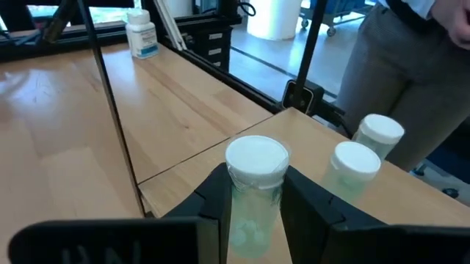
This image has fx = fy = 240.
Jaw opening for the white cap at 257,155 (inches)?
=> Around 1.0in, I'd say.
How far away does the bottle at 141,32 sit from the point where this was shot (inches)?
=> About 17.8in from the camera.
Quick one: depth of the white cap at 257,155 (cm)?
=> The depth is 9.7cm.
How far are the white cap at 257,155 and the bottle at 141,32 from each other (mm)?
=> ~451mm
